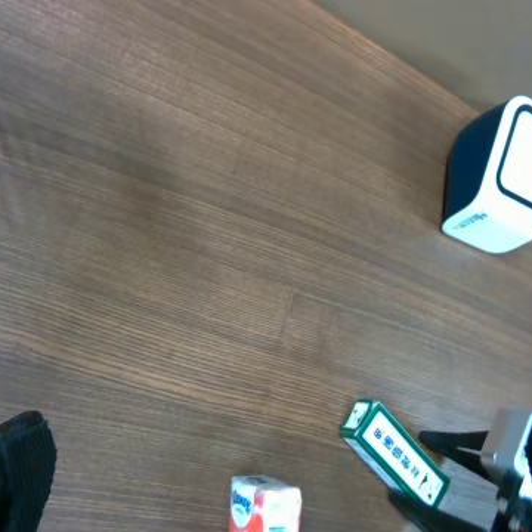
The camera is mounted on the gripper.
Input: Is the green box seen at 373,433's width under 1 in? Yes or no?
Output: no
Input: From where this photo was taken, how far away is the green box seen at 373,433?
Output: 14.1 in from the camera.
